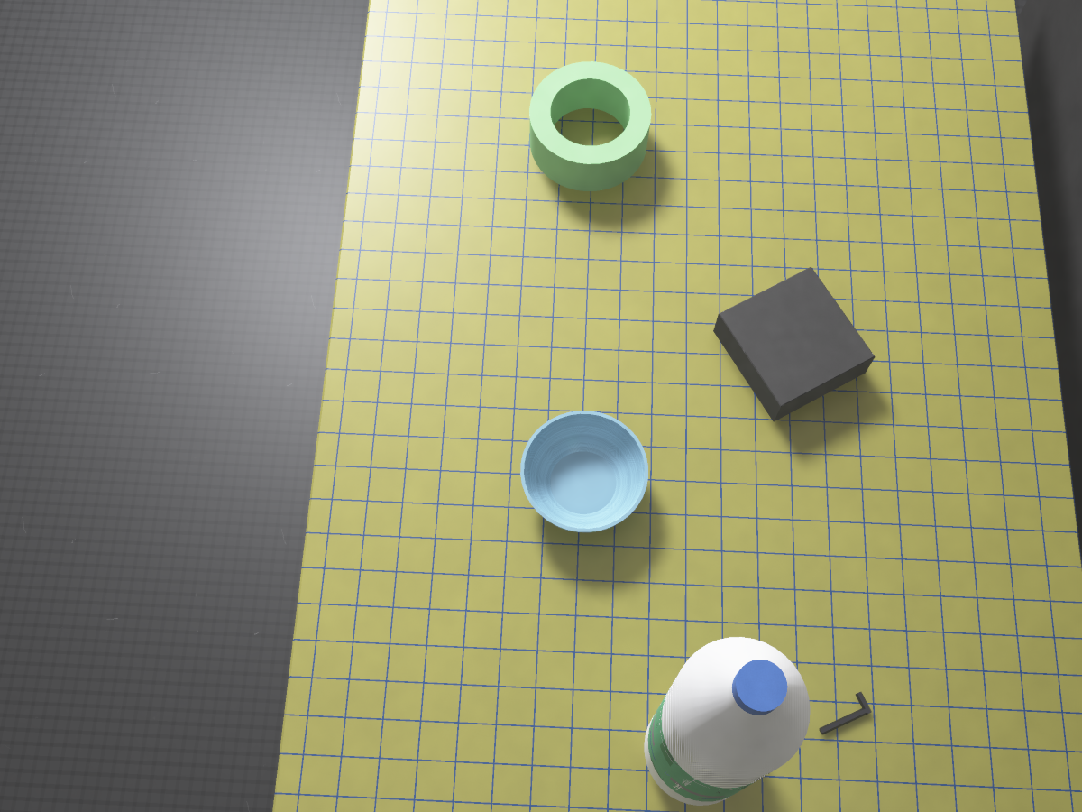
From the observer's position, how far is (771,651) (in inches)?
31.64

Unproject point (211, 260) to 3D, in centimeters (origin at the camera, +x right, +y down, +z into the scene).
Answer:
(-49.8, -22.0, 189.8)

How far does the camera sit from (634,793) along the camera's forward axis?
1.006 meters

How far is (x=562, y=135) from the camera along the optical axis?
1.181m

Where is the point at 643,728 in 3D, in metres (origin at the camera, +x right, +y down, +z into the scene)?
(0.084, 0.263, 1.025)

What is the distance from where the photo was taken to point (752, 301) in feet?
3.700

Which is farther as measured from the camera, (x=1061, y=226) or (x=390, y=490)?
(x=1061, y=226)

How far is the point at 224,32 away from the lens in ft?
6.744

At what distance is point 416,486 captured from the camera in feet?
3.615

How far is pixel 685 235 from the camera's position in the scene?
119.6cm

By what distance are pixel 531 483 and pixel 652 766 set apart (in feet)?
0.838

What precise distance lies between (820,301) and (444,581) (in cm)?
41.6

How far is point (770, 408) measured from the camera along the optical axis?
1.115 m

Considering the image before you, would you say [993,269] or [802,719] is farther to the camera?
[993,269]

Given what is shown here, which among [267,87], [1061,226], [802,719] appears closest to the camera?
[802,719]

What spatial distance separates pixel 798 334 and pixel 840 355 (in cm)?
4.2

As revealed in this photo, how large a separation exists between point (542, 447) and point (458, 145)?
1.093ft
